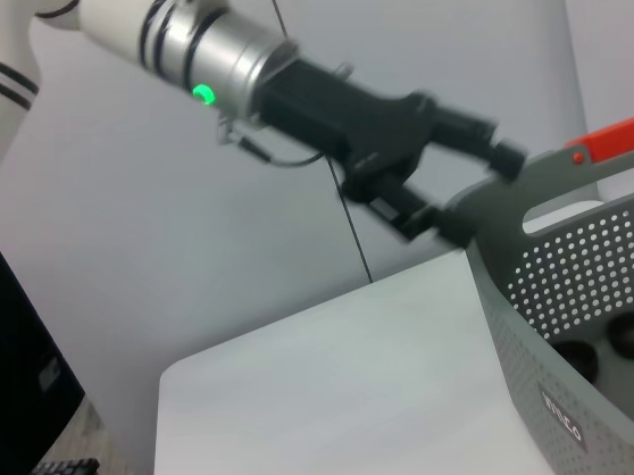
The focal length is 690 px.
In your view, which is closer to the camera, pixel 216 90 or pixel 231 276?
pixel 216 90

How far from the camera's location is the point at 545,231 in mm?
578

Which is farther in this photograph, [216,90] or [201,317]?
[201,317]

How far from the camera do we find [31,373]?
38.12 inches

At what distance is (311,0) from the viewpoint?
29.08 inches

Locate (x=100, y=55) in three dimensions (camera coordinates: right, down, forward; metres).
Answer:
(-0.227, -0.192, 0.732)

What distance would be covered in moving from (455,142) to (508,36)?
1.270 ft

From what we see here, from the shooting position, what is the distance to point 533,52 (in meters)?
0.80

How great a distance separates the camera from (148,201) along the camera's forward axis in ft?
2.64

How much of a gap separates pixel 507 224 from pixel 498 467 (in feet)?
0.63

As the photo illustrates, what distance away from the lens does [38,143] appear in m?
0.76

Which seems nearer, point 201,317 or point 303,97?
point 303,97

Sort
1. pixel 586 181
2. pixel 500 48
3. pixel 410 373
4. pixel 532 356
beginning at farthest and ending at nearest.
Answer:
pixel 500 48 → pixel 410 373 → pixel 586 181 → pixel 532 356

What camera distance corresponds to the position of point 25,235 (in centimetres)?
80.3

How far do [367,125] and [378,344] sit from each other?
35.4cm

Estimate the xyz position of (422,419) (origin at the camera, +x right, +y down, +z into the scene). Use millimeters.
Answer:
(94, 163, 613)

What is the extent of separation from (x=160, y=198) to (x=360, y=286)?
276mm

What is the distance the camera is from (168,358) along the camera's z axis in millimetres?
892

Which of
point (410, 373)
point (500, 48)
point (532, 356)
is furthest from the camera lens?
point (500, 48)

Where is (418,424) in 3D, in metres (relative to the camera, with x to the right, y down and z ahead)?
(0.090, 0.165, 0.608)

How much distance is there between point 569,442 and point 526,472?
103 millimetres

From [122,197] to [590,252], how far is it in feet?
1.66

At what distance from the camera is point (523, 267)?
22.81 inches
